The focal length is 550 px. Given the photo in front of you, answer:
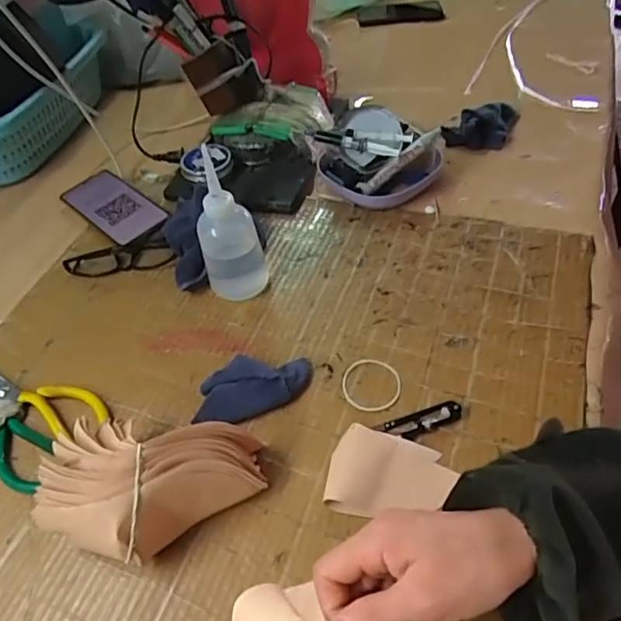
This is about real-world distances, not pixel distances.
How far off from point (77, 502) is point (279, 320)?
0.867 feet

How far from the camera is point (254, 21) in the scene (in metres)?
0.879

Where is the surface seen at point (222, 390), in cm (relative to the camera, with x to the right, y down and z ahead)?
(-8.3, 7.5, 52.0)

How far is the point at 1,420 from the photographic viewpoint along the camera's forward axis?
0.523 metres

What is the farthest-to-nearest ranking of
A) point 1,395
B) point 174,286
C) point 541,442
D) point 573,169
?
point 573,169
point 174,286
point 1,395
point 541,442

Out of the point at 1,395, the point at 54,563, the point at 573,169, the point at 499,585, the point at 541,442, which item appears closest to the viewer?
the point at 499,585

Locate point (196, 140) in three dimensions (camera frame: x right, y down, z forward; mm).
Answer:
(-171, -255, 828)

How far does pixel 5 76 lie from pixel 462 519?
84.3cm

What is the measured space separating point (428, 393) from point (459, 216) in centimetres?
25.6

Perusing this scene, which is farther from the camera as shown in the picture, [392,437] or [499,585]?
[392,437]

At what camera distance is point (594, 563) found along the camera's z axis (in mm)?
286

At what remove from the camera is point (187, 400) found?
1.745 feet

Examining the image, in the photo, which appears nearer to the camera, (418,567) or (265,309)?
(418,567)

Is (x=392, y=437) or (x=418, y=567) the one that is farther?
(x=392, y=437)

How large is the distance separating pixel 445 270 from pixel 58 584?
0.467 m

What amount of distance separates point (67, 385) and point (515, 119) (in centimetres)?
67.7

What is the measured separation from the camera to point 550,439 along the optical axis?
1.237 ft

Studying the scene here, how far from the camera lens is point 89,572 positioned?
0.435 metres

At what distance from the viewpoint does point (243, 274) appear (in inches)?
23.80

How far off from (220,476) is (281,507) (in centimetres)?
6.3

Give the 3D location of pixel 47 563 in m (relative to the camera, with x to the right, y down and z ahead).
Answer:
(-0.210, 0.202, 0.443)

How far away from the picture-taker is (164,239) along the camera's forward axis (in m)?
0.640

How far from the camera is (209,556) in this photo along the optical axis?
43.6 centimetres
